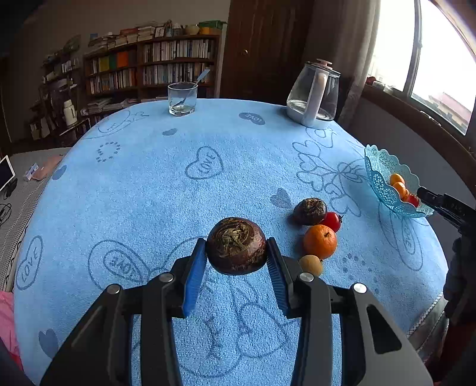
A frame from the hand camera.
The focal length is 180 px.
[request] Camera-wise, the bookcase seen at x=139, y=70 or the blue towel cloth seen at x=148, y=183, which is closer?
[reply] The blue towel cloth.
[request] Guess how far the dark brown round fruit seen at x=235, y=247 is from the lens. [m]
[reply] About 0.10 m.
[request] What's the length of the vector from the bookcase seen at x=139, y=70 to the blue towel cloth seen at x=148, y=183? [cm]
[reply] About 195 cm.
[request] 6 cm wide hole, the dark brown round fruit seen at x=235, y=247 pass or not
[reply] Yes.
